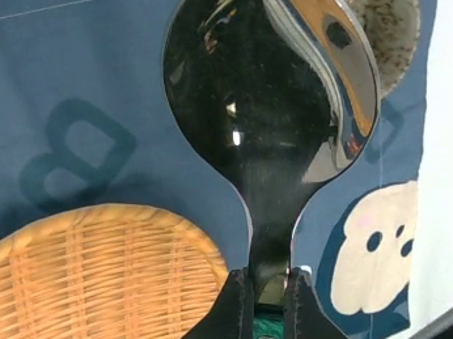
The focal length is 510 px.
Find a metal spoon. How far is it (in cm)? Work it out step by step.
Position in the image: (272, 72)
Opposite edges: (194, 147), (375, 64)
Size in the image = √((375 − 194)² + (147 − 64)²) = 199 px
Physical size ≈ 4.3 cm
Distance from the camera = focal length × physical size ÷ size in the image = 510 × 4.3 ÷ 199 = 11.0 cm
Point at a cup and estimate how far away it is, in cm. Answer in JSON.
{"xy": [382, 0], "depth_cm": 30.1}
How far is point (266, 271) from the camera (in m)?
0.13
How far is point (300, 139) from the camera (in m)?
0.11
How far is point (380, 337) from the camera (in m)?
0.51
